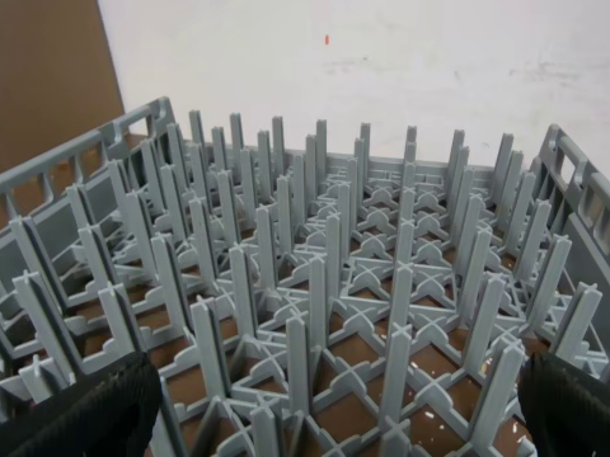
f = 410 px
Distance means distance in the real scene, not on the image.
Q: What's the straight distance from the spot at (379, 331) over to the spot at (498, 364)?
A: approx 4.6 in
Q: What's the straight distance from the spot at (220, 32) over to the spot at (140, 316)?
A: approx 16.9 in
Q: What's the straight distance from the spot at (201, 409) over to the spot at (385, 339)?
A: approx 5.2 in
